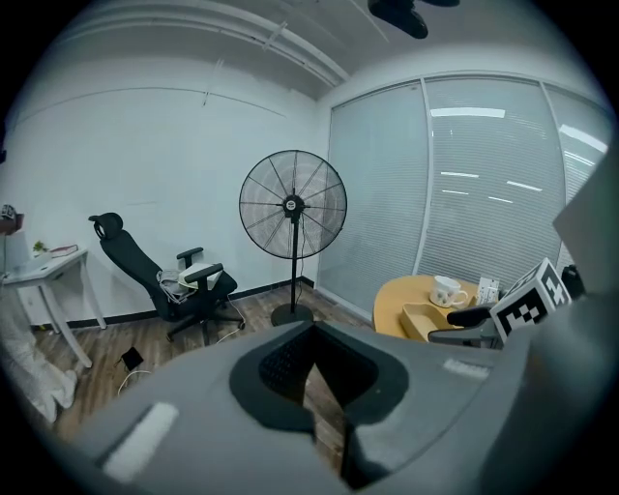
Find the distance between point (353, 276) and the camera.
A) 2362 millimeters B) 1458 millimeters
B) 1458 millimeters
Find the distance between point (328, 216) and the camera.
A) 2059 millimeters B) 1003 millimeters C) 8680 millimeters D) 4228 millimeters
B) 1003 millimeters
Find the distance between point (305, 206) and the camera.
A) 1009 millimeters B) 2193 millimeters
A) 1009 millimeters
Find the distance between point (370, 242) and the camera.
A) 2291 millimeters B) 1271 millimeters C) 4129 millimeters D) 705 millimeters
B) 1271 millimeters
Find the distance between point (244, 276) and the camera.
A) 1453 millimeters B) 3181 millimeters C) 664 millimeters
A) 1453 millimeters
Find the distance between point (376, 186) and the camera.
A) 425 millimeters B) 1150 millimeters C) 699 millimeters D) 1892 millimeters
B) 1150 millimeters
